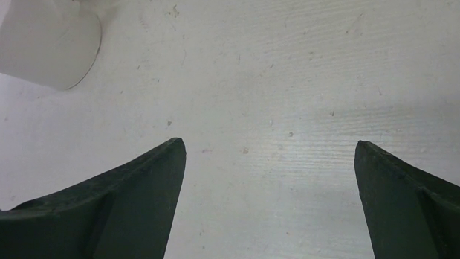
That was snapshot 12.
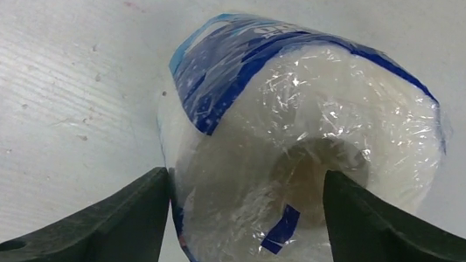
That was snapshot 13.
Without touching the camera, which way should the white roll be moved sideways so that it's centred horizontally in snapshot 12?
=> Right
